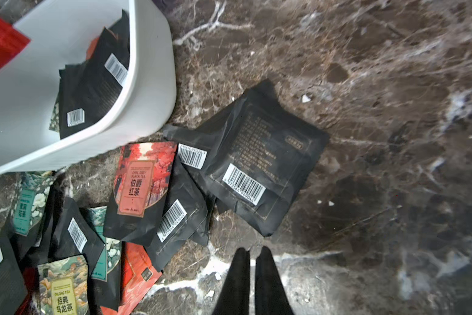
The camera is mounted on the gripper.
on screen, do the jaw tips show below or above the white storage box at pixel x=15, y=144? below
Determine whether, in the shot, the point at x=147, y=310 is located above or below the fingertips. below
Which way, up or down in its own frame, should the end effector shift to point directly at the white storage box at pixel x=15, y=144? down
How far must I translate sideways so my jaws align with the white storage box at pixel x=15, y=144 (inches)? left by 10.9
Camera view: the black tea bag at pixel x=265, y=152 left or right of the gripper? right
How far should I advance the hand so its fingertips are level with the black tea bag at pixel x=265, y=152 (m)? 0.081
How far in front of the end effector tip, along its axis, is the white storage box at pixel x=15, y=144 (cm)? 14.5
